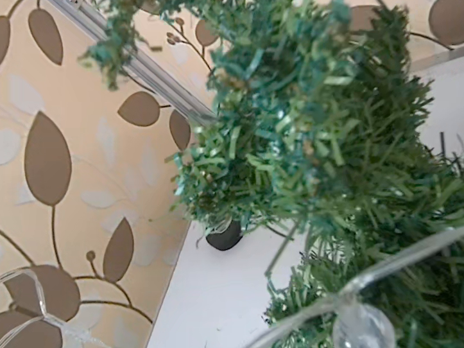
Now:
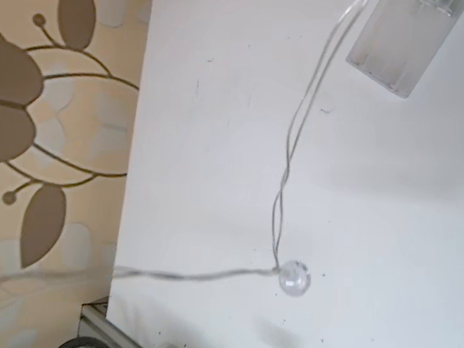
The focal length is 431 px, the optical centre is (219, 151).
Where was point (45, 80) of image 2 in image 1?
[81, 304]
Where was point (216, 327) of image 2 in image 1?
out of view
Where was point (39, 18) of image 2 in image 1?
[91, 254]
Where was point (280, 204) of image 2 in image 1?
out of view
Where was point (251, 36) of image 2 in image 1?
[254, 328]
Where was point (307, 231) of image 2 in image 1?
out of view
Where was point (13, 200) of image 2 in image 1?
out of view
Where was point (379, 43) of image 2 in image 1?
out of view
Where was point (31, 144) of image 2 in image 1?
out of view
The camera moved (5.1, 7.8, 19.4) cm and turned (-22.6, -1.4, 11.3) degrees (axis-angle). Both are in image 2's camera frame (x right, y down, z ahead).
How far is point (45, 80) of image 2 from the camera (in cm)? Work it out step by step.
In image 1: (81, 304)
Lens distortion: small, but non-square pixels can throw off triangulation
Depth ≈ 63.0 cm
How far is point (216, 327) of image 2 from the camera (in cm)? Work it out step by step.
In image 1: out of view, so can't triangulate
Depth ≈ 41.3 cm
